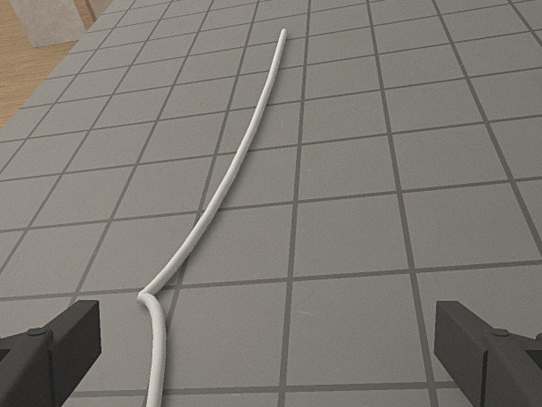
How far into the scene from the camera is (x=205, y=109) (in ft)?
1.125

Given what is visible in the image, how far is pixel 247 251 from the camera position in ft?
0.762

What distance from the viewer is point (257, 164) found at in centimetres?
28.2

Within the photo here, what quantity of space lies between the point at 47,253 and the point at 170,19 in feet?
1.027

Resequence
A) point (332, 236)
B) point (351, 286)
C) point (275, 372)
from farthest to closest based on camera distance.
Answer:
point (332, 236)
point (351, 286)
point (275, 372)

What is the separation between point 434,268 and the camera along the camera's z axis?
204 mm

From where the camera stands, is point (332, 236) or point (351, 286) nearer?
point (351, 286)

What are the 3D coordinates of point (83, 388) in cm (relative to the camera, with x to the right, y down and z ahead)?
(-7.0, 6.9, 19.4)

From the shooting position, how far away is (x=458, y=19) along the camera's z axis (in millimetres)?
370

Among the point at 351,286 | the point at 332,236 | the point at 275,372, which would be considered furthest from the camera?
the point at 332,236

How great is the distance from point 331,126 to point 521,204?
4.47 inches

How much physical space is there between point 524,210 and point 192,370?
150 millimetres

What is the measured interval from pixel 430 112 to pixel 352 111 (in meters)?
0.044

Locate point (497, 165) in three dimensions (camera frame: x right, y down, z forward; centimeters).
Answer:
(10.6, -1.8, 24.3)

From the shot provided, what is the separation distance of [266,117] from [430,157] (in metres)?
0.107

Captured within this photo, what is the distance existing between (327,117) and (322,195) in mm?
72

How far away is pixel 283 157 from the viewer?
0.282m

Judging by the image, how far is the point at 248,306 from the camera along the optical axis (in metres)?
0.208

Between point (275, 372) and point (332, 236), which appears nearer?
point (275, 372)

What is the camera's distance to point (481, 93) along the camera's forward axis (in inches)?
11.48

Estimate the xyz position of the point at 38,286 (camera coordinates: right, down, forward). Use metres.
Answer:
(-0.109, 0.039, 0.242)

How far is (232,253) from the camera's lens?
0.233 m
